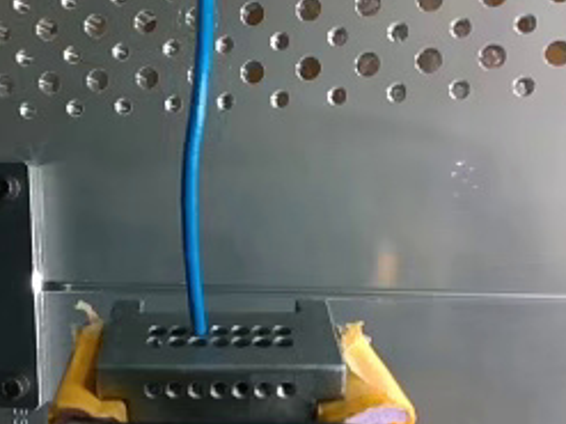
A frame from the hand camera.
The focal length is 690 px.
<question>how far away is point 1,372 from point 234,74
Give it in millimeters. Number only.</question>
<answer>151</answer>
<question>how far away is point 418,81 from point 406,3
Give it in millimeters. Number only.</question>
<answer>26</answer>
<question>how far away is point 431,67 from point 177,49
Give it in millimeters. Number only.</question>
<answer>91</answer>
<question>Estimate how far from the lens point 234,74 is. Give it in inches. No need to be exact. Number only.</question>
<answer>10</answer>
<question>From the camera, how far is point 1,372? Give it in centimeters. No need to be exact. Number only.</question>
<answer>27</answer>
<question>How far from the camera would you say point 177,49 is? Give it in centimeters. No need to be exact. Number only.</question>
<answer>26</answer>
